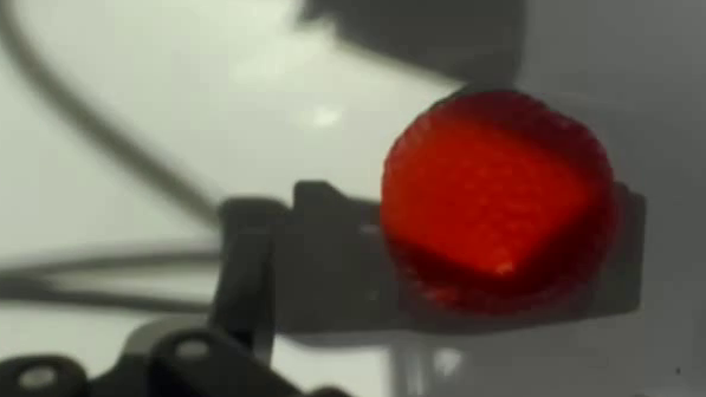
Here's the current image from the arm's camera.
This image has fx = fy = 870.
The spot at [685, 259] sits 19.6cm from the camera.
The spot at [421, 41] sits 18.5cm from the camera.
The spot at [232, 357] sits 11.5cm from the camera.
The spot at [125, 351] sits 21.4cm from the camera.
The spot at [120, 8] sits 18.9cm from the camera.
The spot at [141, 277] sits 20.8cm from the camera.
The distance from the camera to the spot at [641, 36] comes out to 18.1cm.
